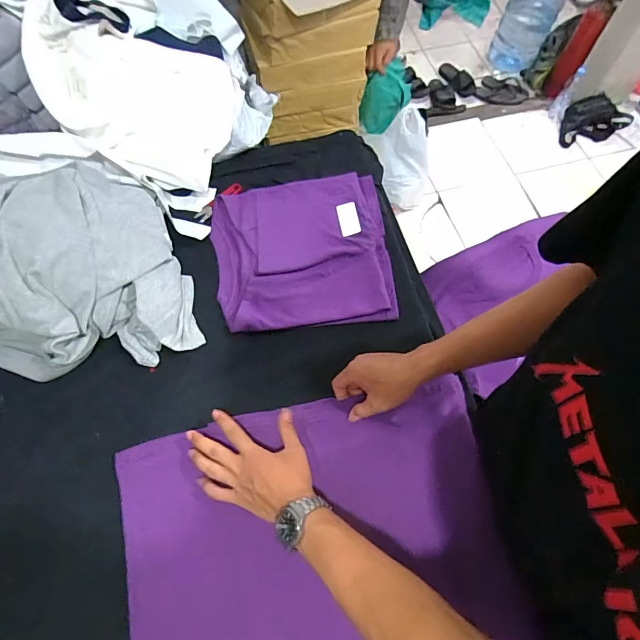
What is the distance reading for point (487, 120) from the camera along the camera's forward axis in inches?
77.03

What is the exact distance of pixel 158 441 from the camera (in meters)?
0.570

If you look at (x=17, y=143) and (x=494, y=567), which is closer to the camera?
(x=494, y=567)

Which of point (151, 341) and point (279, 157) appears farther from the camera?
point (279, 157)

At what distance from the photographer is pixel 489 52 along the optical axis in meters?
2.136

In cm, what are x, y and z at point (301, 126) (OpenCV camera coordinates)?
(-6.3, -62.9, 136.2)

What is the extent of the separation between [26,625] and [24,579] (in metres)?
0.053

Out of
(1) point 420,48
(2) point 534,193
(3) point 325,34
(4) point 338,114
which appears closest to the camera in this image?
(3) point 325,34

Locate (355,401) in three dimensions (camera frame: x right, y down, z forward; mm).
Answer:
(49, 116, 573)

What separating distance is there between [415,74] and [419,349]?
2090mm

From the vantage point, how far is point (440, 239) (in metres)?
1.724

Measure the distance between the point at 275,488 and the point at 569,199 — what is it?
1.949 meters

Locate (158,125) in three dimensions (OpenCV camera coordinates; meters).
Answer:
(-0.267, -0.319, 0.685)

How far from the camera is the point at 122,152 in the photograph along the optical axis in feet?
2.138

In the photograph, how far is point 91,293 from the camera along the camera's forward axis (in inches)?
23.28

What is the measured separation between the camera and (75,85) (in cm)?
63.3

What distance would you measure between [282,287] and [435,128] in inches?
61.76

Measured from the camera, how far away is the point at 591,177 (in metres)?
1.866

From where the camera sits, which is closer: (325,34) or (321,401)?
(321,401)

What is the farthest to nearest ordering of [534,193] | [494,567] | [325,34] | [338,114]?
[534,193] → [338,114] → [325,34] → [494,567]

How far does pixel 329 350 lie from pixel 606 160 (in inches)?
75.08

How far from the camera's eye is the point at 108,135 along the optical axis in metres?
0.648

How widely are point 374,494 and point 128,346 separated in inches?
16.74
